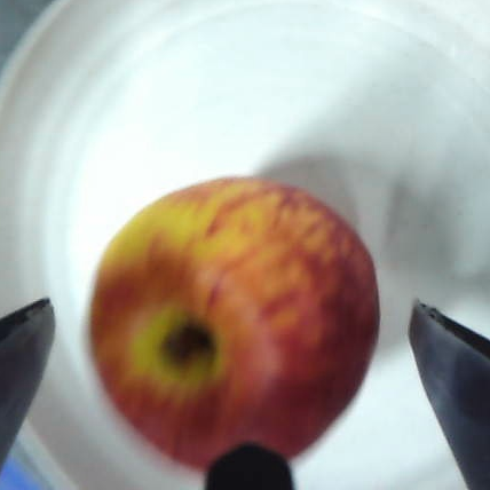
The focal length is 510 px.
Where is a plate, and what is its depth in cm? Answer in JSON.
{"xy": [213, 78], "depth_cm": 16.9}
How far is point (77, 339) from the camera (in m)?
0.192
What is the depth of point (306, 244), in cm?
11.1
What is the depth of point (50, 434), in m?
0.186
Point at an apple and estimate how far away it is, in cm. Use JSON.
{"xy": [235, 319], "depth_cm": 10.5}
